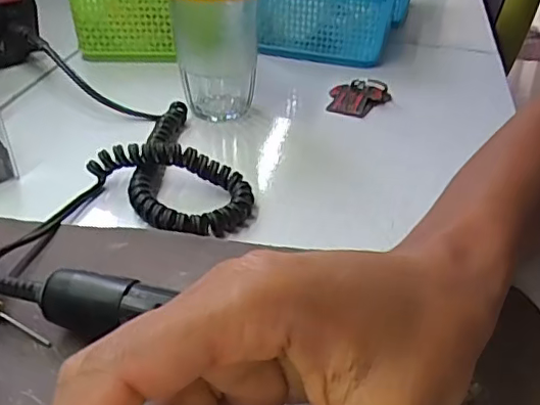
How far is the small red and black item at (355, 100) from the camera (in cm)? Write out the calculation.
Endpoints: (329, 96), (391, 96)
True span ≈ 5.2 cm
Apparent span = 391 - 329 = 62 px
Focal length ≈ 570 px
Distance from the camera = focal length × true span / apparent span = 570 × 5.2 / 62 = 47.8 cm
